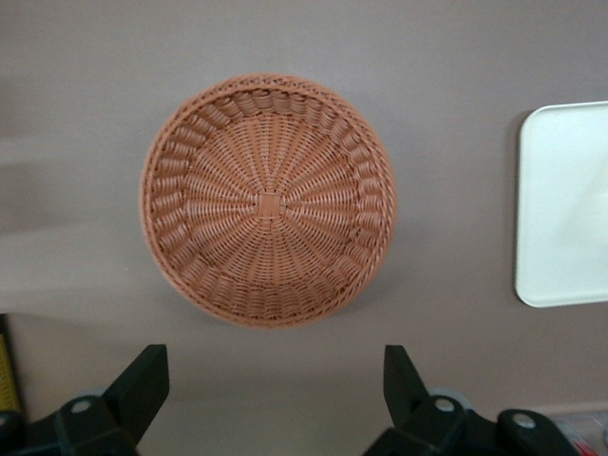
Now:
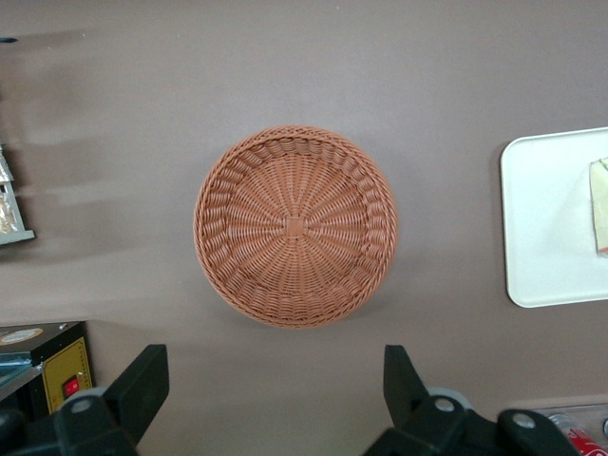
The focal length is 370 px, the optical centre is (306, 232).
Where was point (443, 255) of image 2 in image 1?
[445, 243]
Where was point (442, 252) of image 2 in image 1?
[444, 240]
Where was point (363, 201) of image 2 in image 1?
[354, 176]
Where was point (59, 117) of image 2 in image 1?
out of view
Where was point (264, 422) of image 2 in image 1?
[228, 432]
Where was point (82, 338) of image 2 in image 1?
[1, 335]
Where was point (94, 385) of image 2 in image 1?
[19, 389]
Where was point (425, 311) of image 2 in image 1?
[420, 308]
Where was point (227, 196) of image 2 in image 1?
[185, 163]
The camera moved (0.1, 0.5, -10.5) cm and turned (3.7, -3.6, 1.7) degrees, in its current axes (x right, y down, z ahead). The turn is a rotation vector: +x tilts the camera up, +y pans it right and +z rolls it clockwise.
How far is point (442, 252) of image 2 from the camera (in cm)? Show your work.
Same point in image 1: (444, 240)
Lens distortion: small
Without the rotation = (444, 240) rotated by (-3.7, 3.6, -1.7) degrees = (472, 260)
Shift in x = 472 − 442 = 30 px
Pixels from centre = 472 − 306 = 166 px
Depth = (focal length × move right − pixels from centre × move ahead) / shift = (370 × 0.1 − 166 × (-10.5)) / 30 = (37 − (-1743)) / 30 = 1780 / 30 = 59.3 cm
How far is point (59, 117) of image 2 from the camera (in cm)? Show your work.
Same point in image 1: out of view, so can't triangulate
Depth ≈ 57.3 cm
